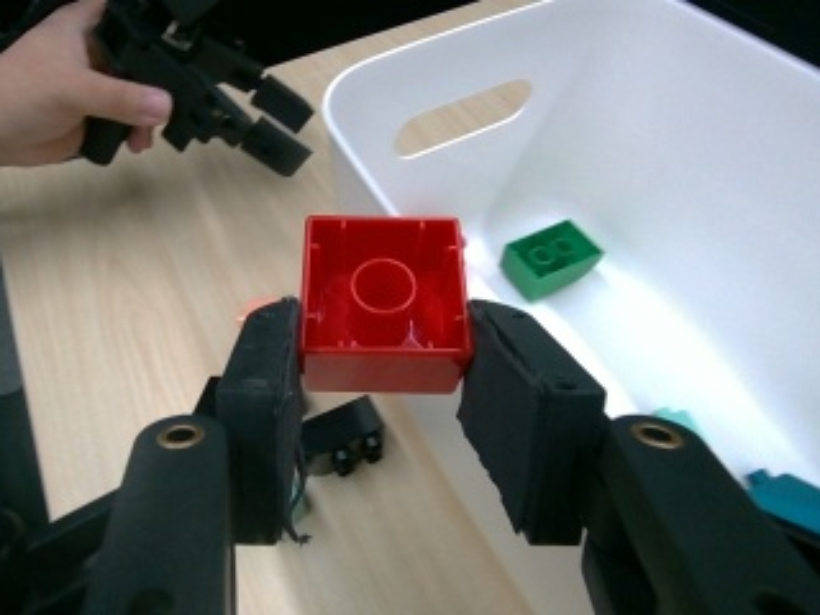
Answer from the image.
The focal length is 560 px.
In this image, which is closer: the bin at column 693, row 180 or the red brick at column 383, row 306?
red brick
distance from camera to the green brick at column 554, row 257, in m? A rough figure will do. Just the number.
0.32
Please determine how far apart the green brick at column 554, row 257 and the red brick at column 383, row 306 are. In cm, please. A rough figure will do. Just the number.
23
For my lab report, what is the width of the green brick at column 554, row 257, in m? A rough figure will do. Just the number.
0.04
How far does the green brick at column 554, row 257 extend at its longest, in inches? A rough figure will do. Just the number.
2
